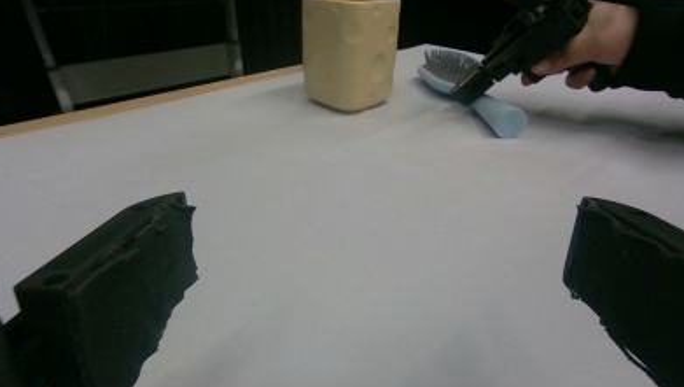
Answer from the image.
How much further from the lens than the spot at pixel <34, 251> is the hairbrush located at <504, 118> in meters? A rough figure will do.
Answer:
0.14
How much further from the lens than the spot at pixel <665, 254> is the spot at pixel <296, 237> in meters? A rough figure will do.
Answer:
0.17
How much further from the lens than the spot at pixel <590, 258> is the spot at pixel <125, 167> in meters? A rough figure will do.
Answer:
0.22
